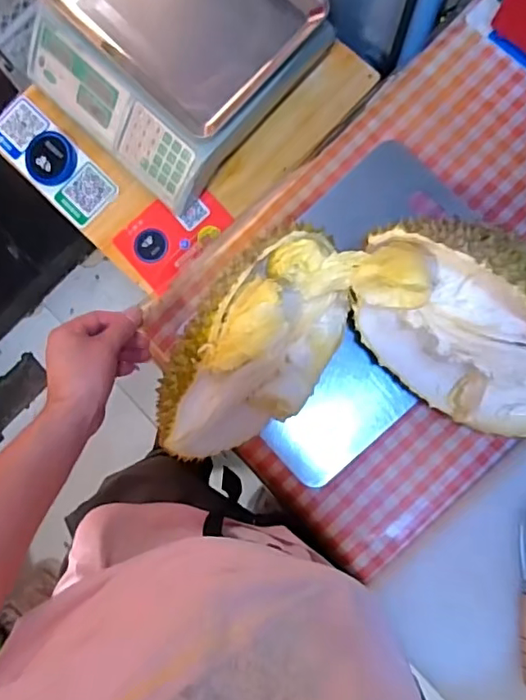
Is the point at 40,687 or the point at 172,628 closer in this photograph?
the point at 40,687

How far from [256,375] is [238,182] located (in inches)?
16.36

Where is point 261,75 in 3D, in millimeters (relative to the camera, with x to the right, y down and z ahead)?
(-6, -348, 715)

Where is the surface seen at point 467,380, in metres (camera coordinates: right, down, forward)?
(0.192, 0.030, 0.562)

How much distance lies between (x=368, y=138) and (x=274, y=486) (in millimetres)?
411

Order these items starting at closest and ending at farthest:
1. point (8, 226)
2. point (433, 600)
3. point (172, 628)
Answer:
point (172, 628), point (433, 600), point (8, 226)

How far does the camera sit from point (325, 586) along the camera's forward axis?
408 mm

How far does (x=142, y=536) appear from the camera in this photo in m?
0.54

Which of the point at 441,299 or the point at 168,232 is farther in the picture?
the point at 168,232

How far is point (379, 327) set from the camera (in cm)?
58.9

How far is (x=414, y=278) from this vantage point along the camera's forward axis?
48.9cm

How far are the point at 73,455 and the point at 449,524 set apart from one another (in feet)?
1.29

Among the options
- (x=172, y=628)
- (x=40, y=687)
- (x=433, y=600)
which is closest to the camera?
(x=40, y=687)

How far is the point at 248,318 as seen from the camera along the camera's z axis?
48.5 cm

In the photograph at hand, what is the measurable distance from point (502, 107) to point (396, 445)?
401 millimetres

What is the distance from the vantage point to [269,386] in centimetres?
54.9

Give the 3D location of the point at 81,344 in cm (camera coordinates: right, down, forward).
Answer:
(-16.4, -0.5, 48.3)

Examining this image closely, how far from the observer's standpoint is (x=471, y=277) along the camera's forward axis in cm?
52.4

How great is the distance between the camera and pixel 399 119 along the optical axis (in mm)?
664

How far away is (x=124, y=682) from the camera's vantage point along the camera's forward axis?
25.8 centimetres

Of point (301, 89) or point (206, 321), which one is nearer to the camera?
point (206, 321)

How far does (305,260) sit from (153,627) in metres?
0.33

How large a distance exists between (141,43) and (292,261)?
0.48m
